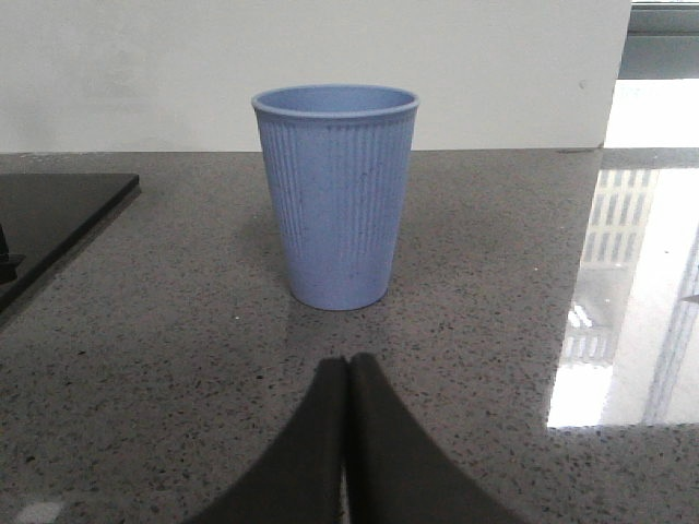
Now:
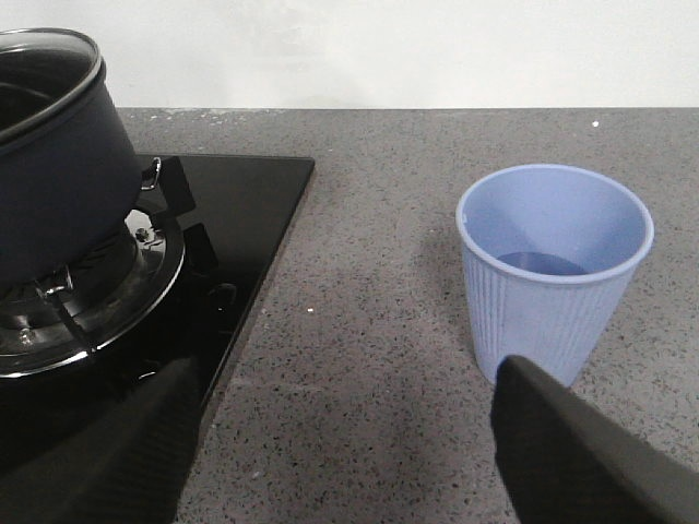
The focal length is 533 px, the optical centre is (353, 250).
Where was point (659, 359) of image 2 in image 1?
[459, 278]
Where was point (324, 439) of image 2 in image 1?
[111, 360]
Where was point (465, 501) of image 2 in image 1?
[270, 387]
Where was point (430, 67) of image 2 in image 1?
hidden
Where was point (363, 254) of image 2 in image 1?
[181, 234]
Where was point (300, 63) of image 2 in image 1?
[132, 105]
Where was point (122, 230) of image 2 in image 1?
out of view
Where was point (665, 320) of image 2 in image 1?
[464, 255]
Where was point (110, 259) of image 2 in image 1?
out of view
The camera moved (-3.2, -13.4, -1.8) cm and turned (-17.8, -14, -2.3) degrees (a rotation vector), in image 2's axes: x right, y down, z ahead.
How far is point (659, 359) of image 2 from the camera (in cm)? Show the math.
Same point in image 1: (459, 278)
Lens distortion: small
Corrected for the turn = (459, 278) rotated by (17.8, 14, 2.3) degrees = (614, 111)
Disparity in y = 111 - 359 = -248 px
Pixels from centre = 111 - 250 = -139 px
Depth = (focal length × move down - pixels from centre × move ahead) / disparity = (533 × (-13.4) - (-139) × (-1.8)) / (-248) = (-7142.2 - 250.2) / (-248) = -7392.4 / (-248) = 29.8 cm
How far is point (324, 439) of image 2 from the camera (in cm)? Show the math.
Same point in image 1: (111, 360)
Lens distortion: small
Corrected for the turn = (111, 360) rotated by (17.8, 14, 2.3) degrees = (257, 184)
Disparity in y = 184 - 439 = -255 px
Pixels from centre = 184 - 250 = -66 px
Depth = (focal length × move down - pixels from centre × move ahead) / disparity = (533 × (-13.4) - (-66) × (-1.8)) / (-255) = (-7142.2 - 118.8) / (-255) = -7261 / (-255) = 28.5 cm
